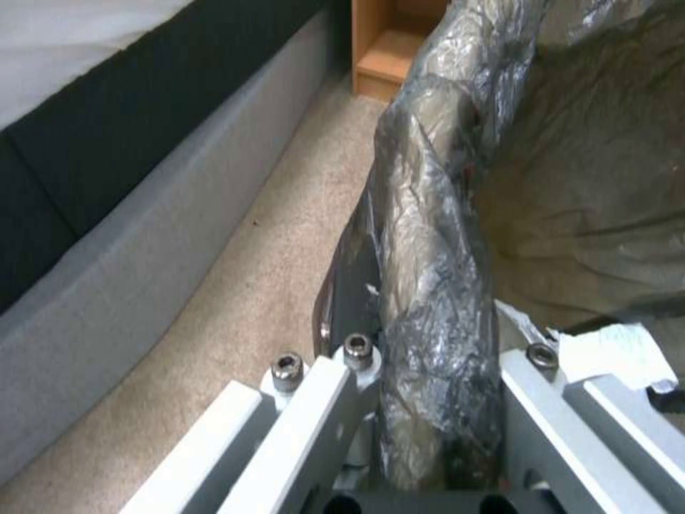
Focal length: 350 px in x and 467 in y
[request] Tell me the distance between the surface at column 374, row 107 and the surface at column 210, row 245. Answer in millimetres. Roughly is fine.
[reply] 522 millimeters
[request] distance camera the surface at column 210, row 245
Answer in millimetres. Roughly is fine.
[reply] 656 millimeters
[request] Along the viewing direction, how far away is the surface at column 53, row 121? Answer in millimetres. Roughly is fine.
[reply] 362 millimeters
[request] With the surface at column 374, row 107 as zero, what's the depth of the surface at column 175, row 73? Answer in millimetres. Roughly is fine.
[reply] -452 millimeters
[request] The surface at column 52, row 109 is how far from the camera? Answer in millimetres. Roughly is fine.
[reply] 357 millimeters
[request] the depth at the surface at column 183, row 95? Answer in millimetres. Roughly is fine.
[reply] 501 millimeters
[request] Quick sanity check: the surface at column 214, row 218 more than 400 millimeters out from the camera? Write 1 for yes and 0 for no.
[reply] 1
